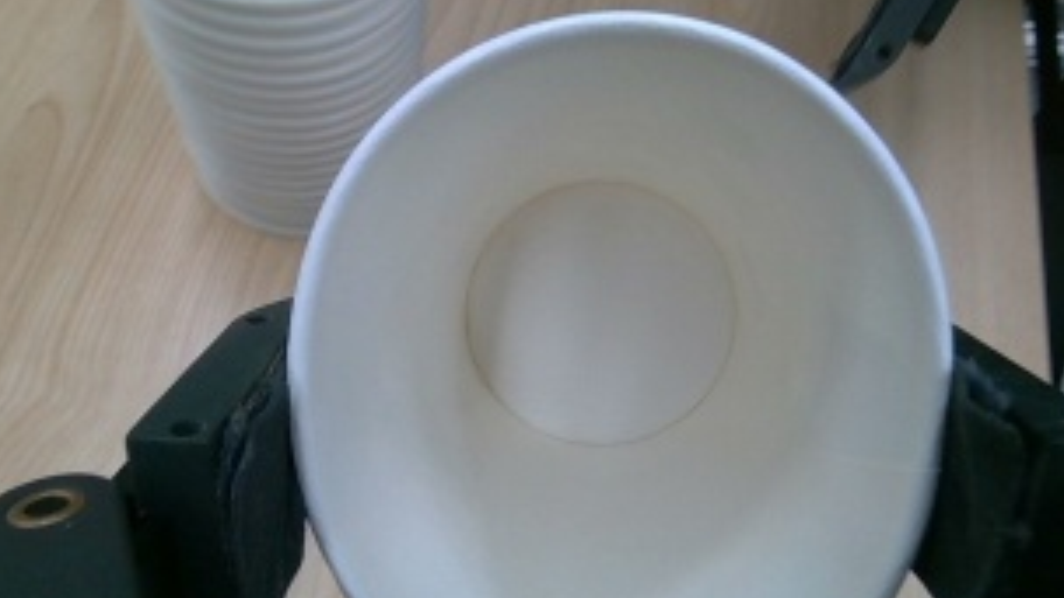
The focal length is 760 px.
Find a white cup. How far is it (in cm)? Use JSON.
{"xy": [621, 361], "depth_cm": 13.1}
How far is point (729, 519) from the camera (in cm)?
9.8
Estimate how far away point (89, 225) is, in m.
0.231
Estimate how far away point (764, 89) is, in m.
0.079
